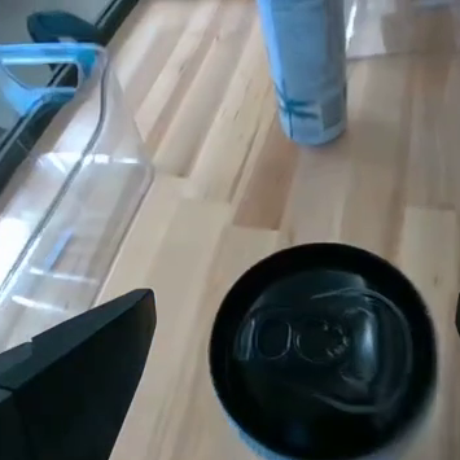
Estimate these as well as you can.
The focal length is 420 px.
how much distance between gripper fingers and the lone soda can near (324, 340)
The gap is 1.1 centimetres.
